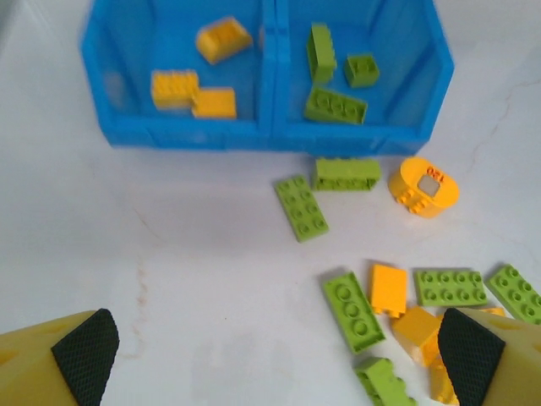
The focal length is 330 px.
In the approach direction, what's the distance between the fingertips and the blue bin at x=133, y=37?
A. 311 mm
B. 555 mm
A.
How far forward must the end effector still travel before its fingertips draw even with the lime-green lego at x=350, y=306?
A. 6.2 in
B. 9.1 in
A.
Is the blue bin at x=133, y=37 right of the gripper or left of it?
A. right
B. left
B.
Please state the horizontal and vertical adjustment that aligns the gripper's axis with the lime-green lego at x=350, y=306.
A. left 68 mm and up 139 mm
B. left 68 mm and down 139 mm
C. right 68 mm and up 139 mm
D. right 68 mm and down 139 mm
D.
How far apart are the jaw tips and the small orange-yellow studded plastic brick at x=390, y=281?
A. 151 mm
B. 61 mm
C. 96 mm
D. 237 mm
D.
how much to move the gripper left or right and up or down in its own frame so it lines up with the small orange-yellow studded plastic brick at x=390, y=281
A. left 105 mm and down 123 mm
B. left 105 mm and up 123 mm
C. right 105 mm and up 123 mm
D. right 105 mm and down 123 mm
D.
